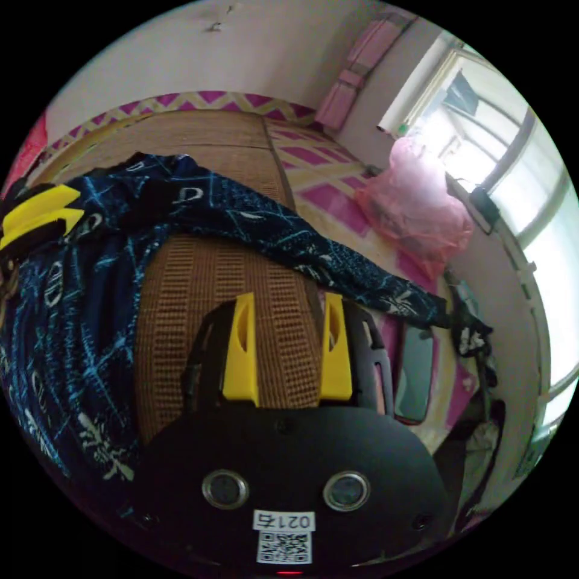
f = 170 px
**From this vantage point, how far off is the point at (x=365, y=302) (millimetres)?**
Around 314 mm.

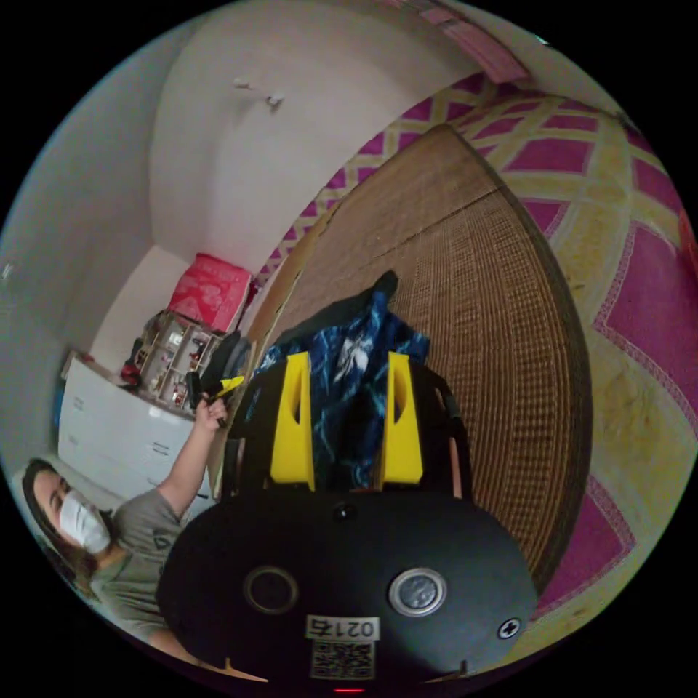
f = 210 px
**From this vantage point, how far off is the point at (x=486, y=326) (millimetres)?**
Around 236 mm.

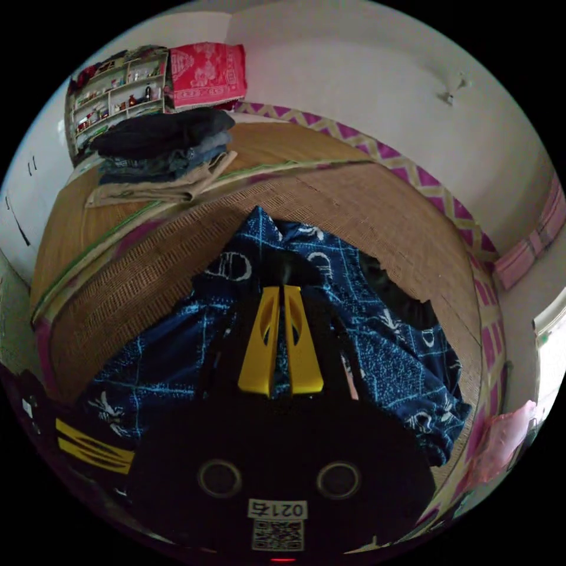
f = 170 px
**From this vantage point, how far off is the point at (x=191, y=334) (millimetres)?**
Around 230 mm.

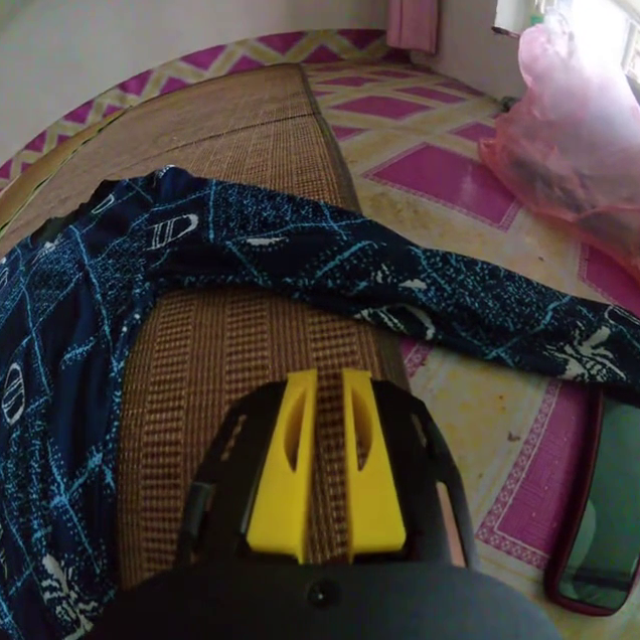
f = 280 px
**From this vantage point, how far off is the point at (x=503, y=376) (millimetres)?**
Around 231 mm.

